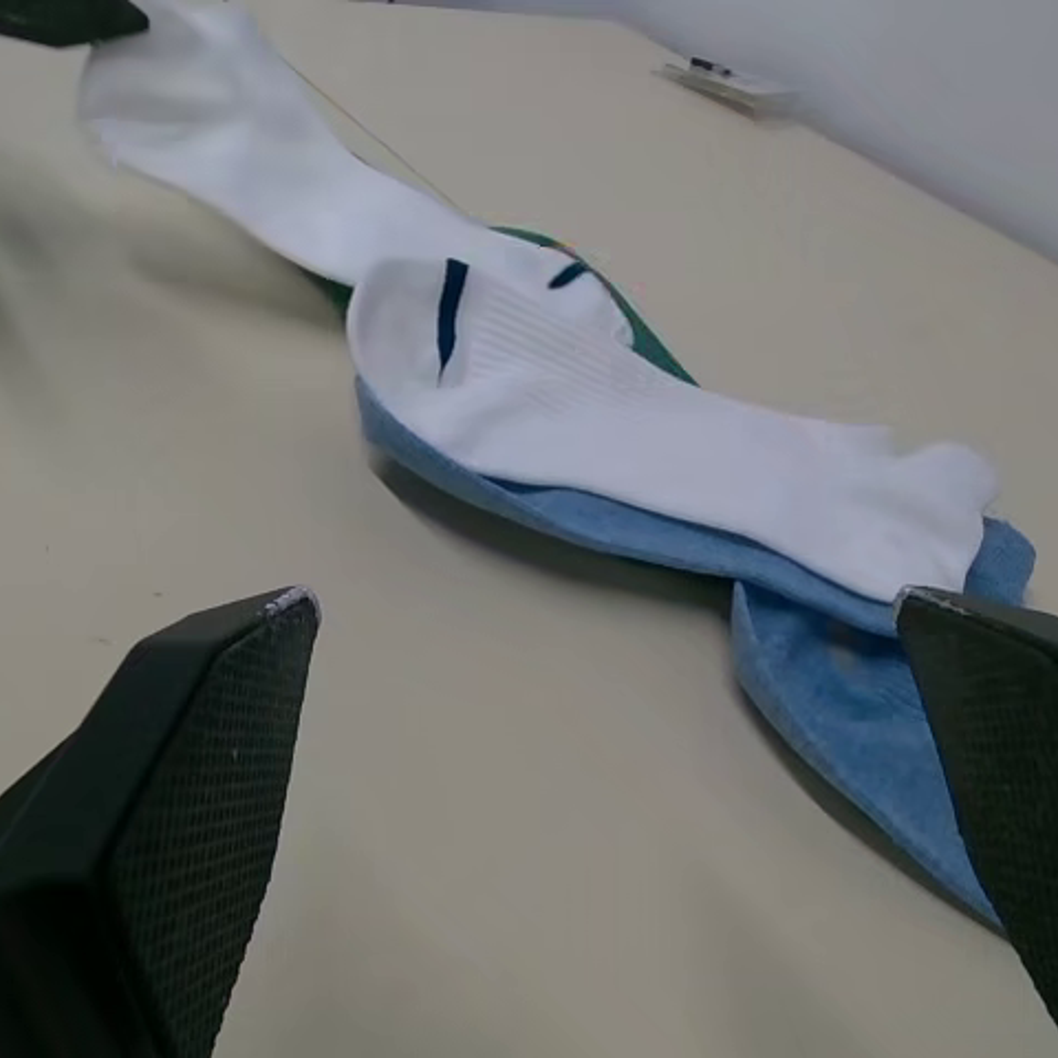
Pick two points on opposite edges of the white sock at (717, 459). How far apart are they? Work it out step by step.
Real size ≈ 21.1 cm
Opposite edges: (348, 323), (975, 554)
Size in pixels = √((975 - 348)² + (554 - 323)²) = 668 px
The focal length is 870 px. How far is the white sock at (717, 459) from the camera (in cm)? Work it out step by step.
Depth = focal length · real size / size in pixels = 870 · 21.1 / 668 = 27.5 cm
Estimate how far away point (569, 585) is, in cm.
24.6
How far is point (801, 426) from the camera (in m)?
0.31
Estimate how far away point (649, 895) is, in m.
0.18
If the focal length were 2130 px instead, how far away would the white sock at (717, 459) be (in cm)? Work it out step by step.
Depth = focal length · real size / size in pixels = 2130 · 21.1 / 668 = 67.3 cm
